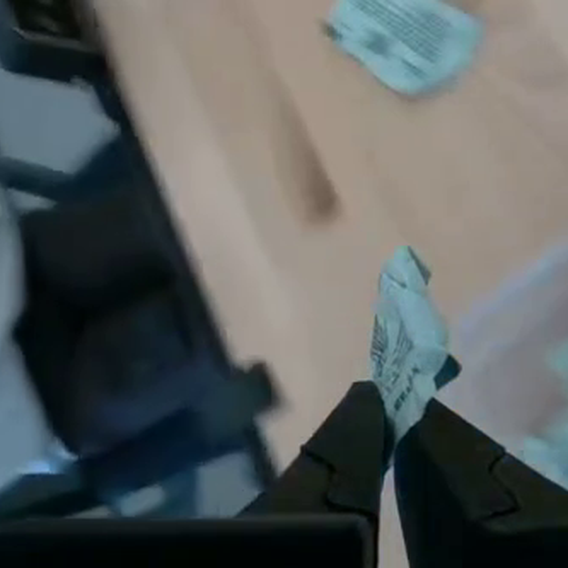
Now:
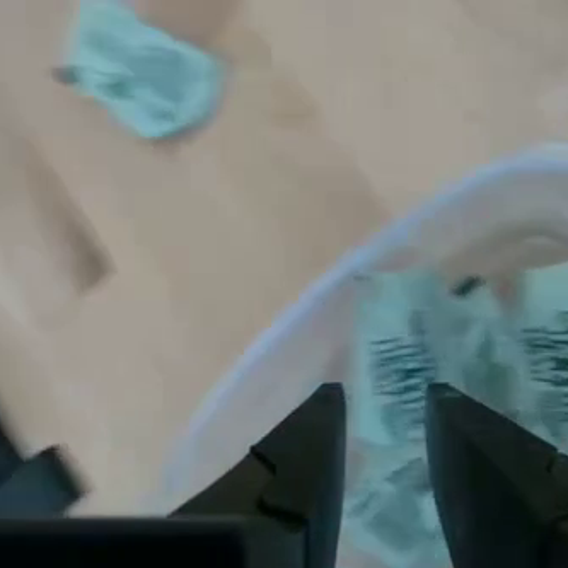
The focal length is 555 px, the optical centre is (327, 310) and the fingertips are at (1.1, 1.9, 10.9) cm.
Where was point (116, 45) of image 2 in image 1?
[380, 4]
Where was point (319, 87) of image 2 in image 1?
out of view
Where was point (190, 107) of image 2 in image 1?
[443, 66]
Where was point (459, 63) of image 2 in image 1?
out of view
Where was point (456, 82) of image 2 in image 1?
out of view
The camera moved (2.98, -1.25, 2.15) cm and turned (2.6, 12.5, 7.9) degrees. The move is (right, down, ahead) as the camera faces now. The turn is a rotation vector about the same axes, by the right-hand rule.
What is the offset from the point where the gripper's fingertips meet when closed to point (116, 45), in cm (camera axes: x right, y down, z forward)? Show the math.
Match in image 1: (380, 4)
Lens distortion: small
Without the rotation = (380, 4) rotated by (-2.6, -12.5, -7.9) degrees = (218, 37)
Parallax in x = 218 − 116 = 102 px
Pixels from centre = 218 − 327 = -109 px
Depth = (focal length × move right − pixels from centre × move ahead) ÷ parallax = (555 × 2.98 − (-109) × 2.15) ÷ 102 = (1653.9 − (-234.35)) ÷ 102 = 1888.25 ÷ 102 = 18.5 cm
Right of the camera = (x − centre x) × depth ÷ focal length = (116 − 327) × 18.5 ÷ 555 = -7.0 cm
Down from the camera = (y − centre y) × depth ÷ focal length = (45 − 310) × 18.5 ÷ 555 = -8.8 cm
Offset = (right, down, depth) − fingertips = (-7.0, -8.8, 18.5) − (1.1, 1.9, 10.9) = (-8.1, -10.7, 7.6) cm
Between the fingers? no
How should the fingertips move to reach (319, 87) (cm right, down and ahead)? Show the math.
Match in image 1: out of view, so can't triangulate
Estimated depth ≈ 15.7 cm
Right of the camera = (x − centre x) × depth ÷ focal length = (319 − 327) × 15.7 ÷ 555 = -0.2 cm
Down from the camera = (y − centre y) × depth ÷ focal length = (87 − 310) × 15.7 ÷ 555 = -6.3 cm
Offset = (right, down, depth) − fingertips = (-0.2, -6.3, 15.7) − (1.1, 1.9, 10.9) = (-1.3, -8.2, 4.8) cm
Between the fingers? no
